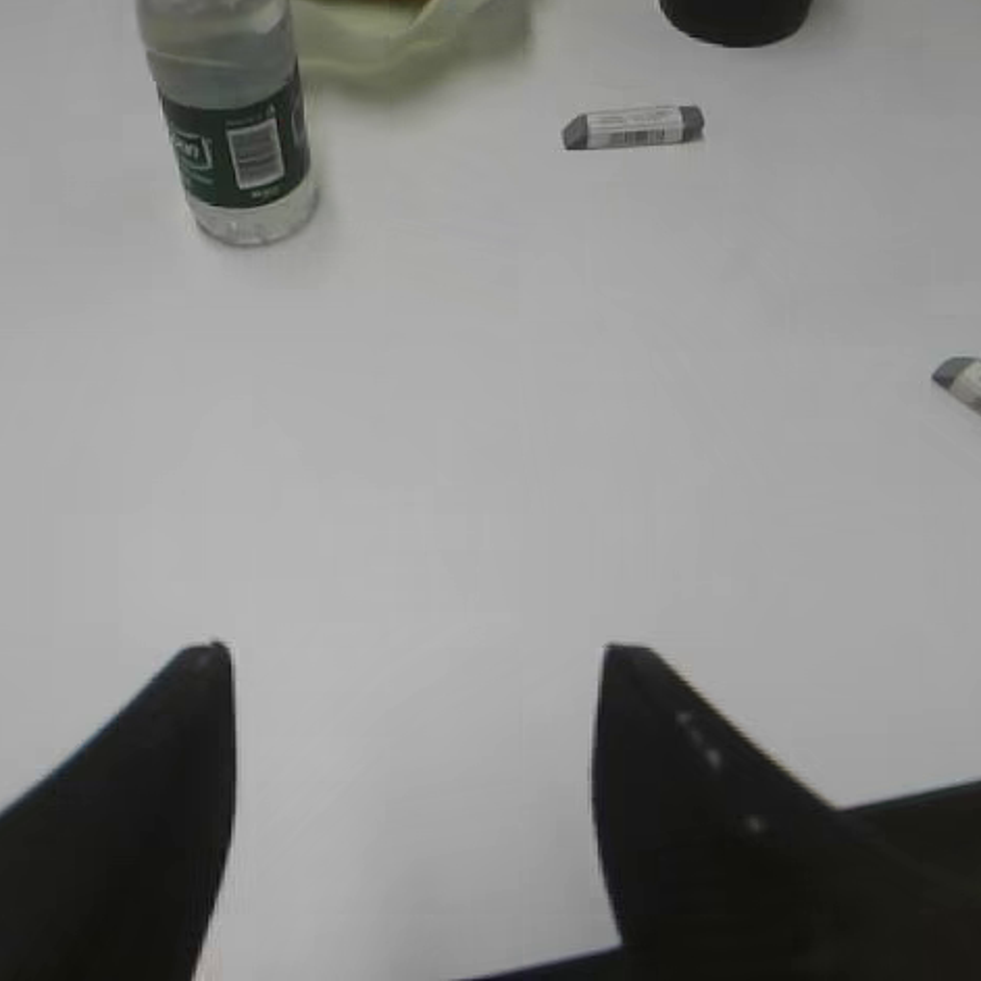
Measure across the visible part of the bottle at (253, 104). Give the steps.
Actual size: about 5.5 cm
Edge pixels: (167, 117), (301, 98)
Size in pixels = sqrt((301 - 167)^2 + (117 - 98)^2) = 135 px
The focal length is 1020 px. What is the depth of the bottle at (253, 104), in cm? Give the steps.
Distance = focal length * actual size / size in pixels = 1020 * 5.5 / 135 = 41.6 cm
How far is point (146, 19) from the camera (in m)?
0.390
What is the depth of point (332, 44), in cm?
50.7
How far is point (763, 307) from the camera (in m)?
0.437
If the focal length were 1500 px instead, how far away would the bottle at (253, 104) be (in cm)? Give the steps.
Distance = focal length * actual size / size in pixels = 1500 * 5.5 / 135 = 61.1 cm
